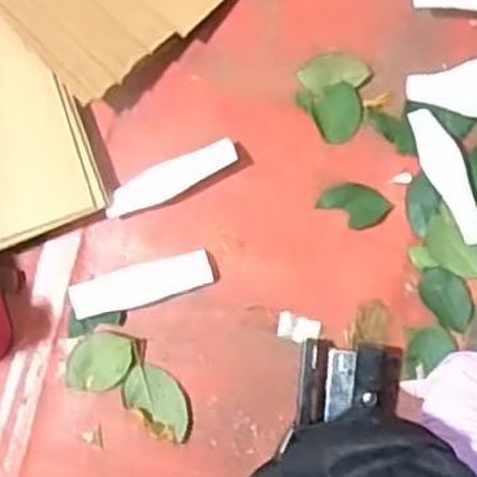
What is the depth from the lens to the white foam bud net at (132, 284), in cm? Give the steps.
Edges: (69, 301), (215, 268)
Actual size across the view ~ 9.3 cm
Size in pixels = sqrt((215 - 69)**2 + (301 - 268)**2) = 150 px
Focal length ~ 770 px
Distance from the camera = focal length * actual size / size in pixels = 770 * 9.3 / 150 = 47.7 cm
